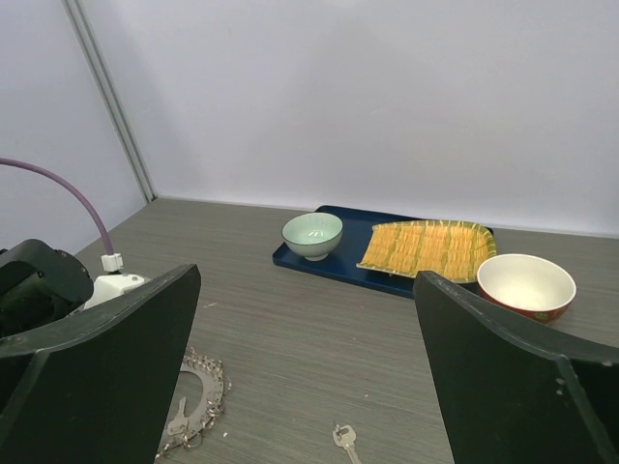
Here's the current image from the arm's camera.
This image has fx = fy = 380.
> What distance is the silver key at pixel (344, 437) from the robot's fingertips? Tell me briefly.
From the end effector fingertips to the silver key at pixel (344, 437) it is 34.2 cm.
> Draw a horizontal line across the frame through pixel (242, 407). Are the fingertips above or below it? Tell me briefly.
In the frame, the fingertips are above pixel (242, 407).
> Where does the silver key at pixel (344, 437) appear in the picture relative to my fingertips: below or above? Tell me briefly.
In the picture, the silver key at pixel (344, 437) is below the fingertips.
